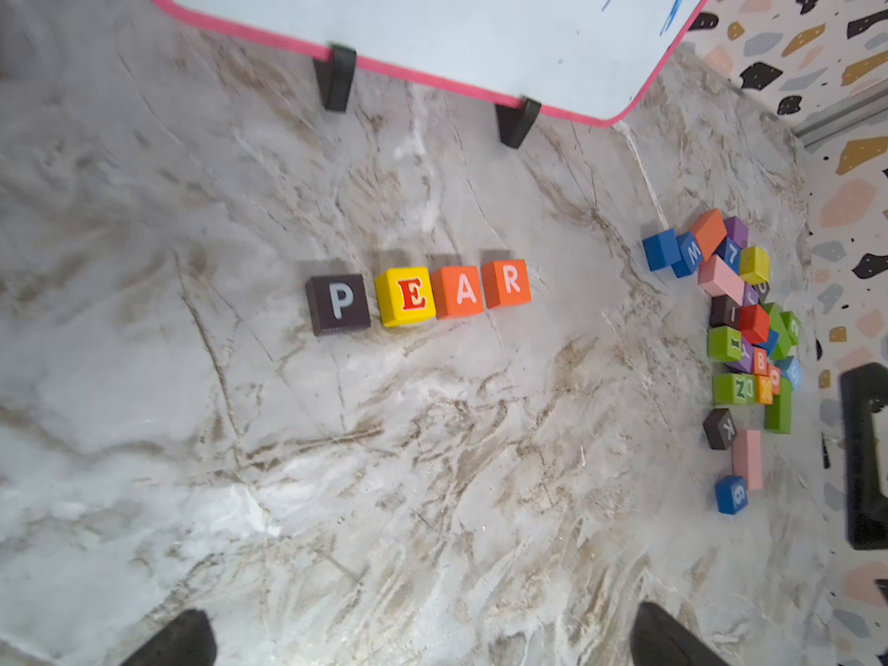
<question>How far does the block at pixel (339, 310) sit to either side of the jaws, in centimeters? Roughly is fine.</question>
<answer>Left 5 centimeters</answer>
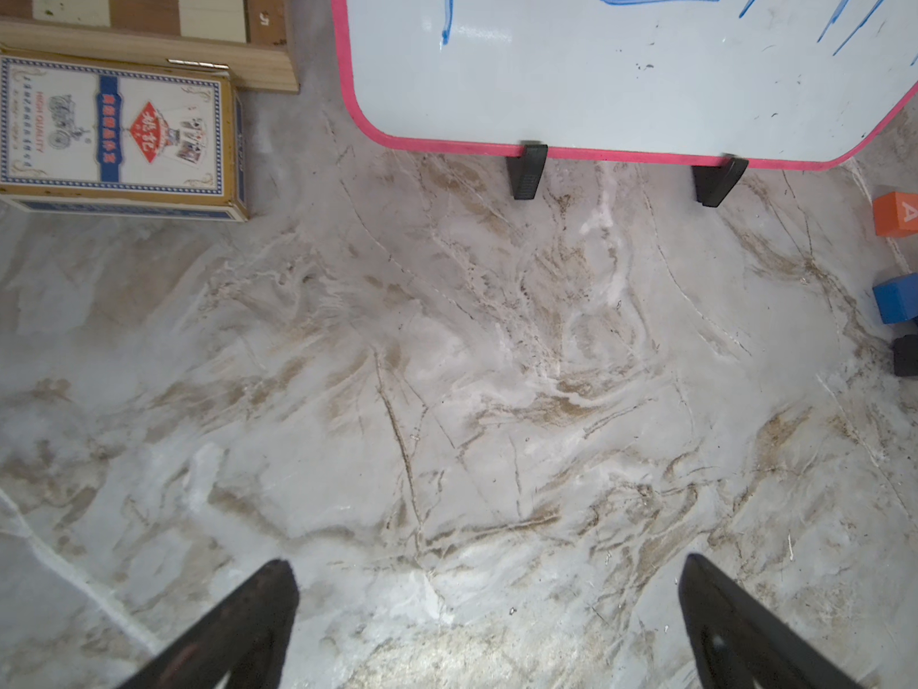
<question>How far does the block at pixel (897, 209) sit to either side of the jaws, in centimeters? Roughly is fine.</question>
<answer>Right 32 centimeters</answer>
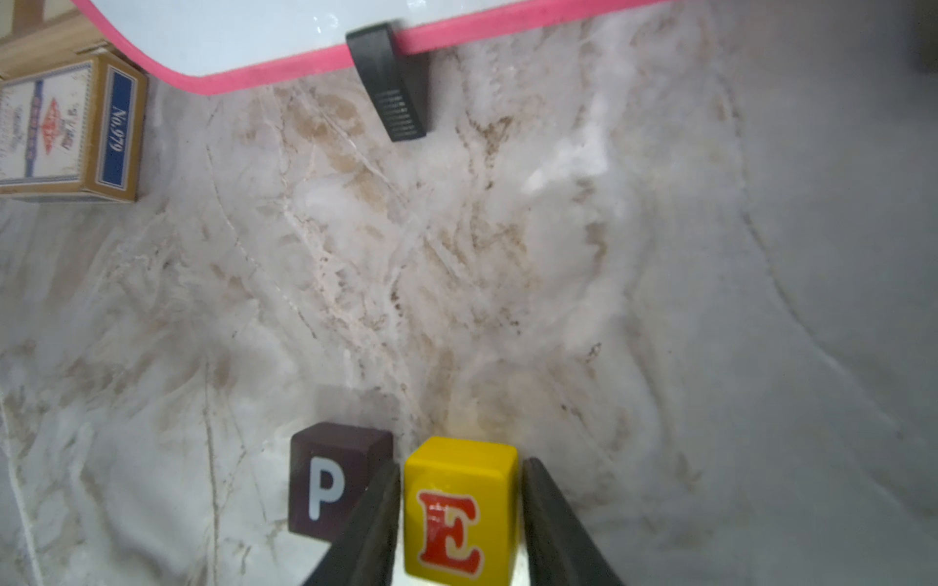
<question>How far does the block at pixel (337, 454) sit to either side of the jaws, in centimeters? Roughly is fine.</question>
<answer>Left 4 centimeters</answer>
